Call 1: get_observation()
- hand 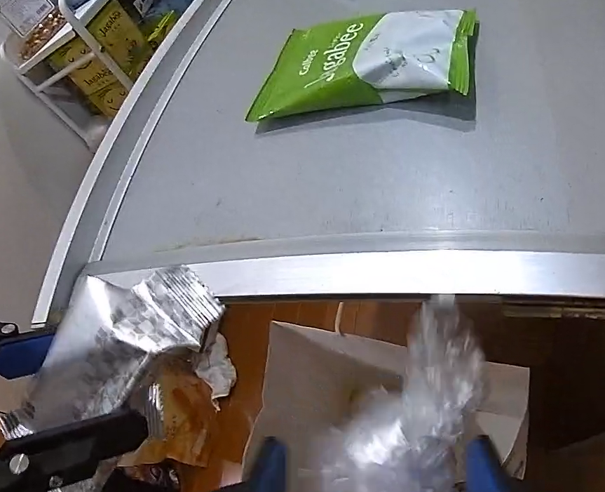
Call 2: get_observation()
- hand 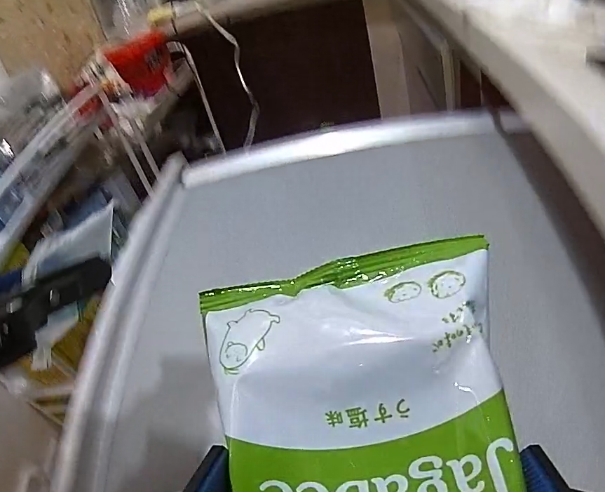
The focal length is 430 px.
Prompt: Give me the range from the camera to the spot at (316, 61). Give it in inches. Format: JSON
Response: {"result_in": 50.5}

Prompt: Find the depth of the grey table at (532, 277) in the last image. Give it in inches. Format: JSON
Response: {"result_in": 10.8}

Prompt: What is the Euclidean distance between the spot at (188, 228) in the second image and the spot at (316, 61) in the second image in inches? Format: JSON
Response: {"result_in": 40.5}

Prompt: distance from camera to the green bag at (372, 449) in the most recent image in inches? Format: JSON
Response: {"result_in": 3.8}

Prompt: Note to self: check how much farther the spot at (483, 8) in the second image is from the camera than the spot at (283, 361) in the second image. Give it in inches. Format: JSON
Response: {"result_in": 10.6}

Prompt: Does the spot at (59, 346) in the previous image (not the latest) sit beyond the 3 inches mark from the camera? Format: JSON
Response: {"result": true}

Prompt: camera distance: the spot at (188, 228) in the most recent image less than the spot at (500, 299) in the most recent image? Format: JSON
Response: {"result": false}

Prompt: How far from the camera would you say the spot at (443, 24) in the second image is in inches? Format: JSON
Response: {"result_in": 20.3}

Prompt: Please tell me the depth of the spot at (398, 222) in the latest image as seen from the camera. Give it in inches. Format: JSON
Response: {"result_in": 13.8}

